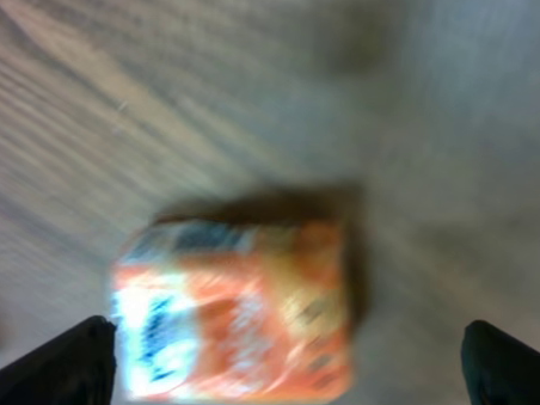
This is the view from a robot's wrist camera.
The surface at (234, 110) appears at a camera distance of 126 mm.
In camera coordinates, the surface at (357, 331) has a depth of 140 mm.
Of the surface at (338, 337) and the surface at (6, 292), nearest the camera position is the surface at (338, 337).
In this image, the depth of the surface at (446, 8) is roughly 103 mm.
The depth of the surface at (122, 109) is 135 mm.
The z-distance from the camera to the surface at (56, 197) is 153 mm.
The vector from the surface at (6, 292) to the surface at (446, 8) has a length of 199 mm.
